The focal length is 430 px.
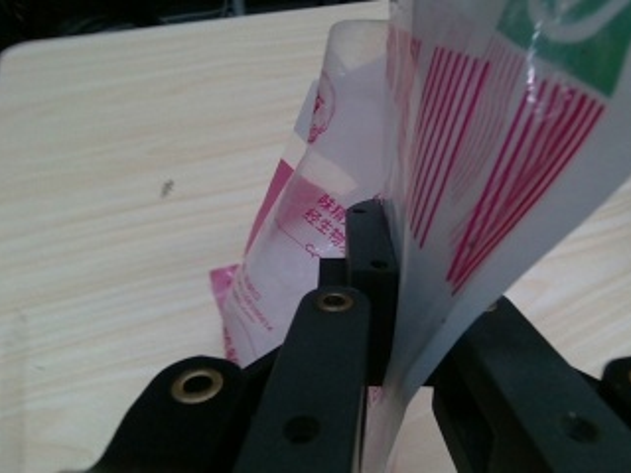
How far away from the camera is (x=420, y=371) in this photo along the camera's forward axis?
0.071 m

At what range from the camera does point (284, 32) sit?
16.13 inches

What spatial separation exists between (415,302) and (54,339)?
0.206 metres

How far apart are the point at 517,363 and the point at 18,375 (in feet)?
0.746

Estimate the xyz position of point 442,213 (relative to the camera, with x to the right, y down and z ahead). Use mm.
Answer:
(21, -4, 70)

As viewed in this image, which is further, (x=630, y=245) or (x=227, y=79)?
(x=227, y=79)

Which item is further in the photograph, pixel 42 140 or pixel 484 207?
pixel 42 140

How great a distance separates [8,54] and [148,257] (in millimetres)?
269

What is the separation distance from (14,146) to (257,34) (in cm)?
22.1

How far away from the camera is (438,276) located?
2.80 inches

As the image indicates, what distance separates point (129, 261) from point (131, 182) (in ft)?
0.209

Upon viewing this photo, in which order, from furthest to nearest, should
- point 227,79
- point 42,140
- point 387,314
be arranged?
point 227,79, point 42,140, point 387,314

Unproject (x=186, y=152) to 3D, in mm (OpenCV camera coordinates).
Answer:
(-88, -58, 303)

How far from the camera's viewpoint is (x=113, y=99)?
1.122ft

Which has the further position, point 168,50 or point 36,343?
point 168,50

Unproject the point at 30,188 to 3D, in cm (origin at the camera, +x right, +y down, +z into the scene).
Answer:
(-17.7, -3.0, 28.3)

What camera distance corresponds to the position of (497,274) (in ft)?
0.196

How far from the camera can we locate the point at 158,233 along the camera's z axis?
0.259 meters

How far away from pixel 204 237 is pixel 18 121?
182 mm

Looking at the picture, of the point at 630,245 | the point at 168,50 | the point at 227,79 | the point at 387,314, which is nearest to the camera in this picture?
the point at 387,314

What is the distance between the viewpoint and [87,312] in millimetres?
228

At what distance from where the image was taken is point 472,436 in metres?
0.063

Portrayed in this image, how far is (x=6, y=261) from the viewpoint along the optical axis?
0.814 feet
